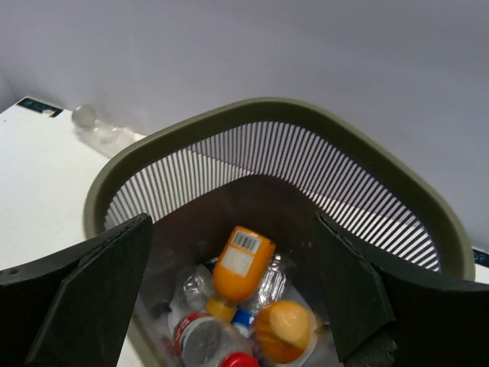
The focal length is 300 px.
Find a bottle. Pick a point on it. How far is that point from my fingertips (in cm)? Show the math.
Where the fingertips would meet: at (232, 221), depth ~ 14.9 cm
Bottle: at (243, 260), depth ~ 38.4 cm
Ahead = object depth - fingertip depth = 38.4 - 14.9 = 23.5 cm
Right of the fingertips ~ 0.4 cm
Down from the fingertips ~ 7.6 cm
Total distance = sqrt(ahead**2 + right**2 + down**2) = sqrt(23.5**2 + 0.4**2 + 7.6**2) = 24.7 cm
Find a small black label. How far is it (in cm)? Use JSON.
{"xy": [51, 111], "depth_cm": 70.7}
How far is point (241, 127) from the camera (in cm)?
31.6
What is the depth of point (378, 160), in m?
0.274
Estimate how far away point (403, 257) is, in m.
0.275
